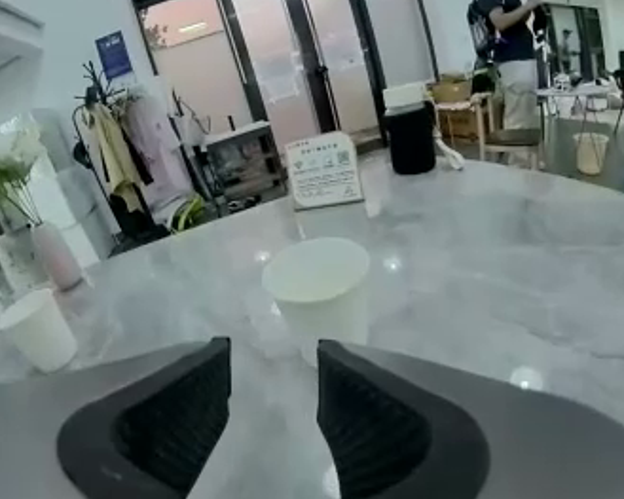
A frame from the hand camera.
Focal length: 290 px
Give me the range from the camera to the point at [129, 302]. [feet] 1.1 feet
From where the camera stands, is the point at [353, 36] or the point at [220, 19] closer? The point at [220, 19]
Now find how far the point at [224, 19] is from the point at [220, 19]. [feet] 0.2 feet
